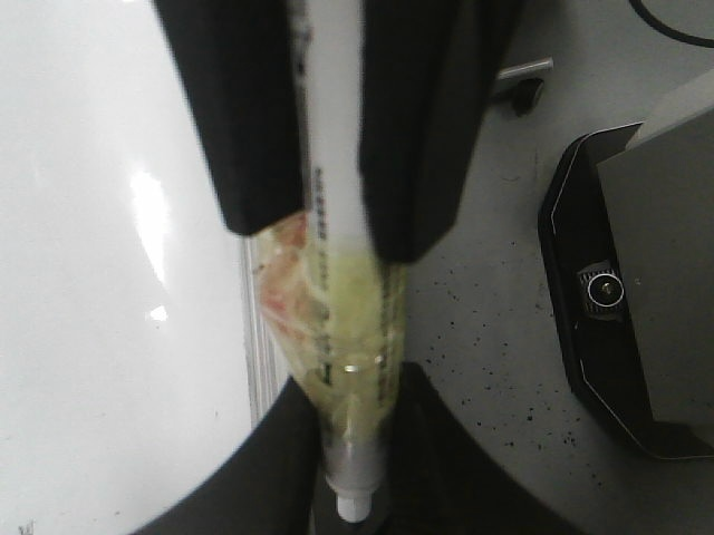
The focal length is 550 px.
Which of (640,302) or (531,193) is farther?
(531,193)

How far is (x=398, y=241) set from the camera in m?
0.08

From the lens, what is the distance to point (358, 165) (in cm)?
7.5

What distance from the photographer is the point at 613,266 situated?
2.742 feet

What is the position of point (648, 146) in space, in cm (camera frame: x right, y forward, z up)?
(34.8, 66.5, 11.8)

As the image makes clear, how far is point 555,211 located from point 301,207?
93.1cm

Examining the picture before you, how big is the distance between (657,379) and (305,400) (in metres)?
0.82

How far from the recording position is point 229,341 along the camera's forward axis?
23.1cm

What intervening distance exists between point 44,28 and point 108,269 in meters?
0.11

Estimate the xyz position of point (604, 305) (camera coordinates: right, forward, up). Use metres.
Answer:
(0.375, 0.843, -0.092)

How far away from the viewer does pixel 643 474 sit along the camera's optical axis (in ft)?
3.04

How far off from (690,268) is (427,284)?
1.676 feet

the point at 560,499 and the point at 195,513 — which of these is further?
the point at 560,499

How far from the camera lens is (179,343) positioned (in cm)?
23.2

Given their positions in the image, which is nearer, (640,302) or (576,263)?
(640,302)

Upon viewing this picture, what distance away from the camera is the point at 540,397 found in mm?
989

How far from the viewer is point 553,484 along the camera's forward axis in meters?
0.96

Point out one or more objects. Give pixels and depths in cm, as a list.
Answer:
- caster wheel (524, 84): 106.8 cm
- white marker (334, 167): 7.6 cm
